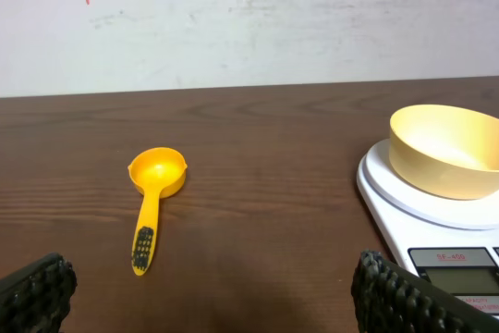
Sideways, where's the pale yellow bowl at <451, 147> compared to the fingertips?
Options: right: 10.0 in | left: 10.0 in
Answer:
right: 10.0 in
how far forward along the tool axis is the pale yellow bowl at <451, 147> relative to the finger tips
Options: 3.7 in | 13.8 in | 8.9 in | 5.8 in
Answer:
8.9 in
From this vantage point, how far off is the bright yellow scoop at <154, 192>?
Options: 6.4 in | 3.2 in | 12.9 in
Answer:
12.9 in
The white scale at <471, 242> — how far ahead of the fingertips along the approach axis?
Options: 3.7 in | 5.2 in | 2.6 in
Answer:
5.2 in
